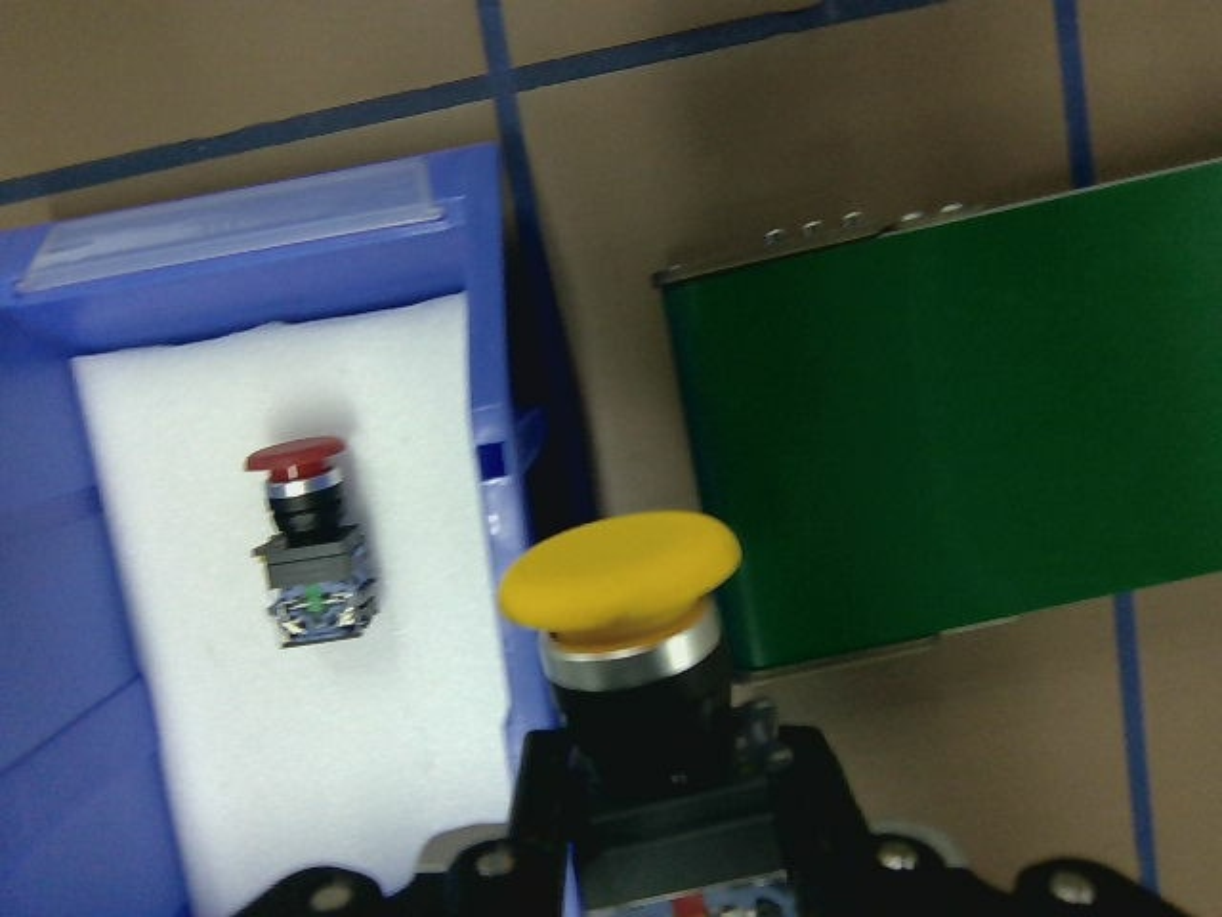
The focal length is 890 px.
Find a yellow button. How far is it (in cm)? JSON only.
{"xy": [621, 581], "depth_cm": 15.0}
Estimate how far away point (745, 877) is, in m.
0.11
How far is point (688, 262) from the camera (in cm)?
39.0
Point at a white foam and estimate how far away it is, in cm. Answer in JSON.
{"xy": [333, 753], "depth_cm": 39.3}
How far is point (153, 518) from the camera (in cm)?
37.7
